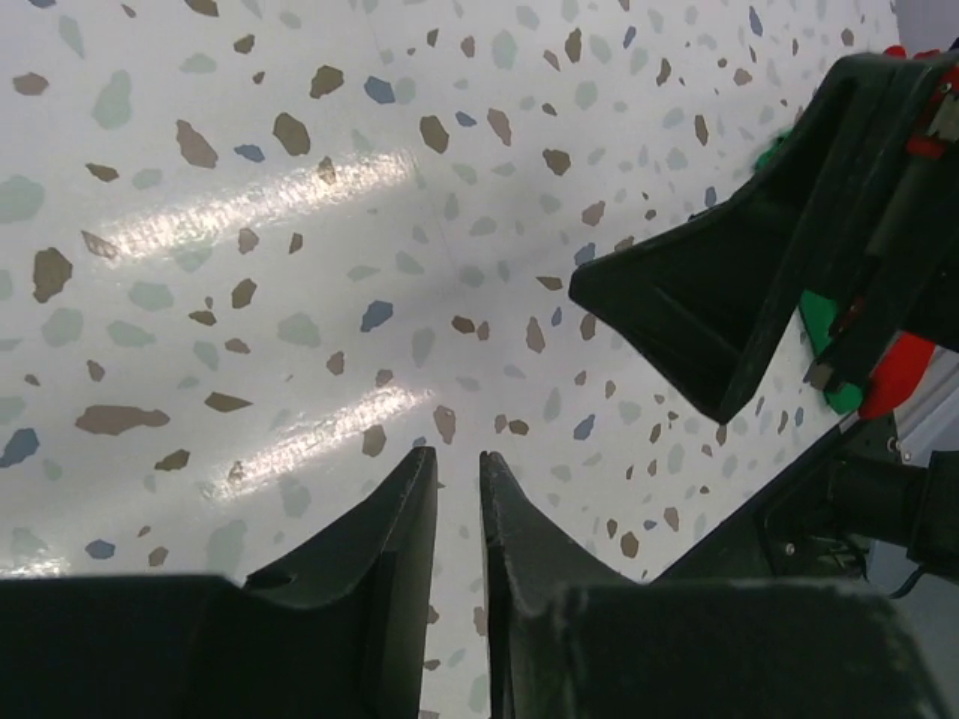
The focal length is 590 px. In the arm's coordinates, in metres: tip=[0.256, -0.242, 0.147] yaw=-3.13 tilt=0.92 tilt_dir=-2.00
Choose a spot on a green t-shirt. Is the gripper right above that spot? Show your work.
Green t-shirt: at (815, 318)
Going straight down, the gripper lands at: (319, 407)
Gap right in the image ≈ 0.382 m
Gap up in the image ≈ 0.051 m
Image right, in the arm's axes = (cos(yaw), sin(yaw)) = (cos(-3.13), sin(-3.13)) = (-1.000, -0.012)
Image up, in the arm's axes = (-sin(yaw), cos(yaw)) = (0.012, -1.000)
Move = gap right × image right + gap up × image up = 0.382 × (-1.000, -0.012) + 0.051 × (0.012, -1.000) = (-0.381, -0.056) m
New position = tip + move = (0.256, -0.242) + (-0.381, -0.056) = (-0.125, -0.298) m
Distance to move = √((-0.381)² + (-0.056)²) = 0.385 m
Lined up (within 0.02 m)? 0.385 ≥ 0.02, so no
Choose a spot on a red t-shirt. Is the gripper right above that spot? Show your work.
Red t-shirt: at (904, 375)
Going straight down, the gripper lands at: (319, 407)
Gap right in the image ≈ 0.411 m
Gap up in the image ≈ 0.007 m
Image right, in the arm's axes = (cos(yaw), sin(yaw)) = (cos(-3.13), sin(-3.13)) = (-1.000, -0.012)
Image up, in the arm's axes = (-sin(yaw), cos(yaw)) = (0.012, -1.000)
Move = gap right × image right + gap up × image up = 0.411 × (-1.000, -0.012) + 0.007 × (0.012, -1.000) = (-0.411, -0.012) m
New position = tip + move = (0.256, -0.242) + (-0.411, -0.012) = (-0.155, -0.254) m
Distance to move = √((-0.411)² + (-0.012)²) = 0.411 m
Lined up (within 0.02 m)? 0.411 ≥ 0.02, so no
